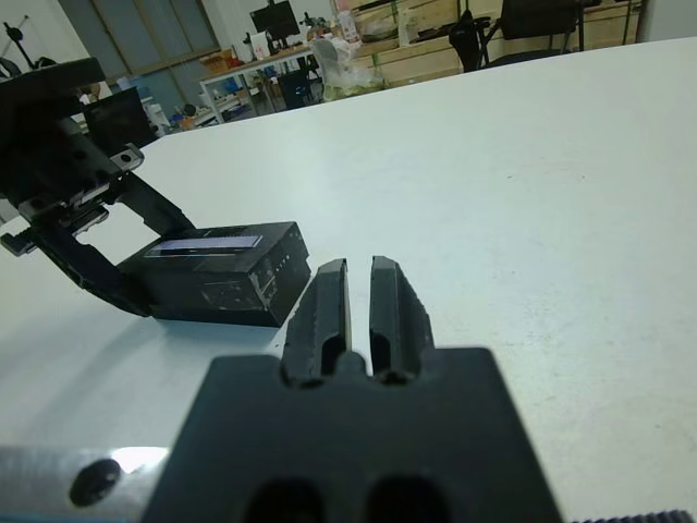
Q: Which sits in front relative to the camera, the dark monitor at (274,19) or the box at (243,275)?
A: I'd say the box.
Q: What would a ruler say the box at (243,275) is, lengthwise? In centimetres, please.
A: Looks like 10.5 centimetres.
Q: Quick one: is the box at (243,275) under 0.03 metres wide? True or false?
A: false
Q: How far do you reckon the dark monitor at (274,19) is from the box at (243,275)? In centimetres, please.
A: Roughly 409.2 centimetres.
